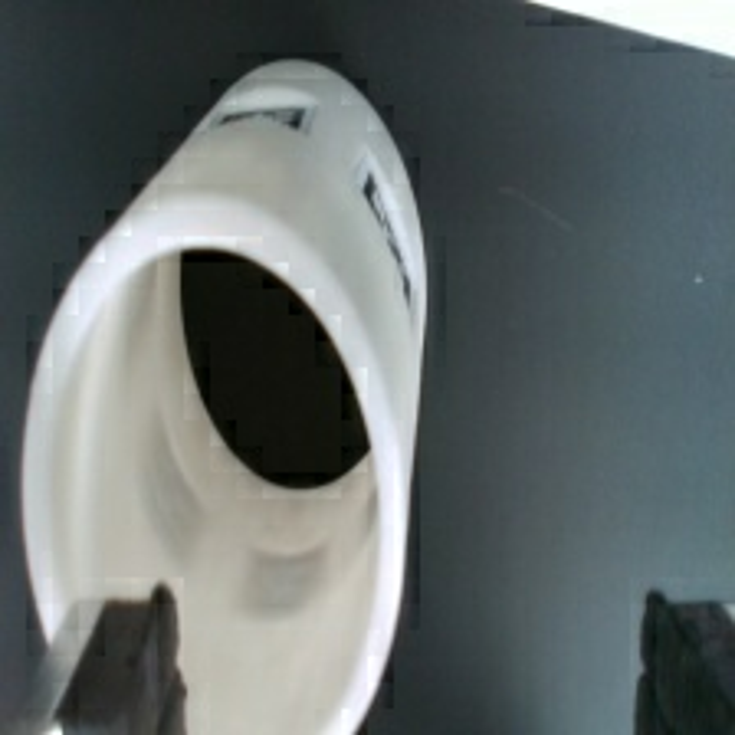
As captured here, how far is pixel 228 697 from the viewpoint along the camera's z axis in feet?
0.370

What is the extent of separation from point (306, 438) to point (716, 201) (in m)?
0.149

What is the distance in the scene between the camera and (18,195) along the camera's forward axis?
175mm

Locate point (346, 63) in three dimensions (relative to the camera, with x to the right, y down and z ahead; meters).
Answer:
(-0.009, -0.055, 0.169)

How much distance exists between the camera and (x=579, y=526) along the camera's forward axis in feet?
0.638

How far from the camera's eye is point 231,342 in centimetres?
18.3

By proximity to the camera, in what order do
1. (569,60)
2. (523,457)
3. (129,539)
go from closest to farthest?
(129,539) → (569,60) → (523,457)

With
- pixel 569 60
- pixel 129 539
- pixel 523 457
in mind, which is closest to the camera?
pixel 129 539

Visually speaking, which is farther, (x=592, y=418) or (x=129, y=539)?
(x=592, y=418)

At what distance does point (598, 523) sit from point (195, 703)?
5.83 inches

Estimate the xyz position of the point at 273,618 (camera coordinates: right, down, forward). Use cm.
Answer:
(-2.5, 3.6, 13.1)

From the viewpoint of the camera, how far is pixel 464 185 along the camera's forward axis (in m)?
0.175

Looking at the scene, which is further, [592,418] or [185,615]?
[592,418]

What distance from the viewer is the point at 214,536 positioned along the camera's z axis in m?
0.147

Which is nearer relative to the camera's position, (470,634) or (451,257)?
(451,257)

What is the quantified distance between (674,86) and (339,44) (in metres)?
0.110

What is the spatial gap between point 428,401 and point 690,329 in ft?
0.305

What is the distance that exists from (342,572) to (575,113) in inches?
4.46

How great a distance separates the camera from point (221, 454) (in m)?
0.182

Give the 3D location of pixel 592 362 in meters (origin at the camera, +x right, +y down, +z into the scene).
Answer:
(0.078, 0.000, 0.185)

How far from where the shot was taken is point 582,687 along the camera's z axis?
0.671 ft

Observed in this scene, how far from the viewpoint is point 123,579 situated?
4.45 inches
